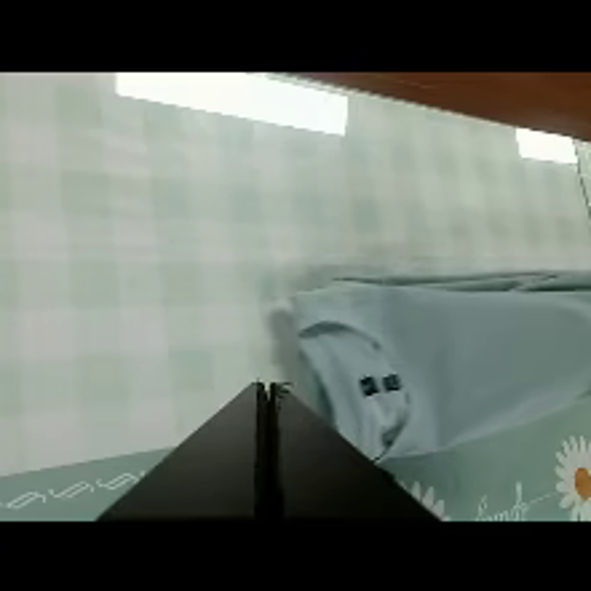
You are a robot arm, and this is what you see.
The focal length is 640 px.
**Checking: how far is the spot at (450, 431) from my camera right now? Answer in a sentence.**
The spot at (450, 431) sits about 0.644 metres away.

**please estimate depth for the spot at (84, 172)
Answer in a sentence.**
Its depth is about 0.527 metres.

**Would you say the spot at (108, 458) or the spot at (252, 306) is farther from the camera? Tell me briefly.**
Probably the spot at (252, 306).

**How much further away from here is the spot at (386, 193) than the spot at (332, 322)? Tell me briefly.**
By about 0.121 metres.

